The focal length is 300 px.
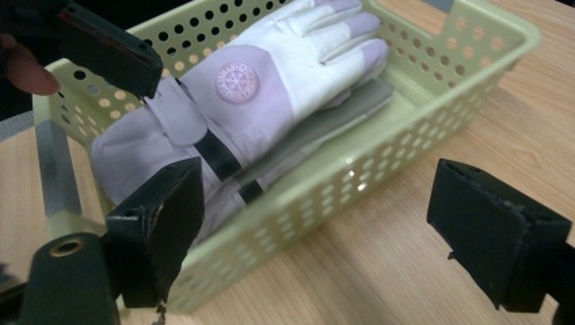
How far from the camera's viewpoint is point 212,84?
0.685 ft

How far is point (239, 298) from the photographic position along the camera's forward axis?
0.640 ft

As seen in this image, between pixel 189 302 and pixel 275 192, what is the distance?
0.10m

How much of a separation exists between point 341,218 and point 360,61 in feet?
0.38

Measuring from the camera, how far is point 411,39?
0.26 metres

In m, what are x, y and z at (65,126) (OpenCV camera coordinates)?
(-0.157, -0.025, 0.207)

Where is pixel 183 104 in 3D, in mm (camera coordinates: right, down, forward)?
(-71, -39, 203)

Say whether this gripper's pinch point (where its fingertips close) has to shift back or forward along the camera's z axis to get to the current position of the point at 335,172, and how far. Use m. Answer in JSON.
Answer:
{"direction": "forward", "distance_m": 0.035}

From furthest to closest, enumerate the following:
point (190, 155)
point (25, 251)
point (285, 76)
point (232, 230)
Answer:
point (25, 251) > point (285, 76) > point (190, 155) > point (232, 230)

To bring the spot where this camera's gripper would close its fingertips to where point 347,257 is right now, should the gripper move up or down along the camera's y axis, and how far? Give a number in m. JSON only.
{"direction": "down", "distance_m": 0.059}

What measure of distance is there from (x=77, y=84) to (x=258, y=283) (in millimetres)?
217

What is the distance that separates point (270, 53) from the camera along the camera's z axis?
0.21 metres

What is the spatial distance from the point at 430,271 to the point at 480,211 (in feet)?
0.45

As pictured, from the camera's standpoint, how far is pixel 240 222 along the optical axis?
0.14 metres

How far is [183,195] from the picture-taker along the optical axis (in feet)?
0.24

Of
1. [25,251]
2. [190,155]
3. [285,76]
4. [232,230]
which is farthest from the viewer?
[25,251]

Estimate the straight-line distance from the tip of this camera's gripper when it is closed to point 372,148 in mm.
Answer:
53

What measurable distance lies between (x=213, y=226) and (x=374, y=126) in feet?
0.51

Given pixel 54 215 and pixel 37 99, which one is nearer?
pixel 54 215

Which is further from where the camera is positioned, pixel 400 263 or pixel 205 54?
pixel 205 54

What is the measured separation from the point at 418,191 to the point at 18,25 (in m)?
0.24

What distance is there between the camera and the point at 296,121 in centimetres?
20.1

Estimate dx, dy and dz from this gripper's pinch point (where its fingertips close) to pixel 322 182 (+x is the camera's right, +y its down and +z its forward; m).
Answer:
(0.008, 0.003, 0.033)

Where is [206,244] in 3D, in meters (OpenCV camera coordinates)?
(-0.036, 0.037, 0.133)

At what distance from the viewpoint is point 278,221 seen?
16.1 centimetres

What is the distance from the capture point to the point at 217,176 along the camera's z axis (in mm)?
184

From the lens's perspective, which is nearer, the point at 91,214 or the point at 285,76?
the point at 285,76
